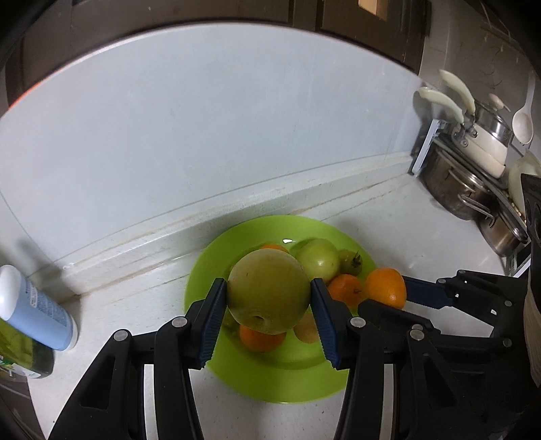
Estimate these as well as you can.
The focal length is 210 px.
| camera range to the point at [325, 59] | 16.3 centimetres. |
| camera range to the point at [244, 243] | 24.6 centimetres. |
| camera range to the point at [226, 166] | 21.2 centimetres. |
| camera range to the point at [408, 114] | 29.6 centimetres. |
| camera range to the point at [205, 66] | 12.7 centimetres. |
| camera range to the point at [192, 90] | 13.8 centimetres. |
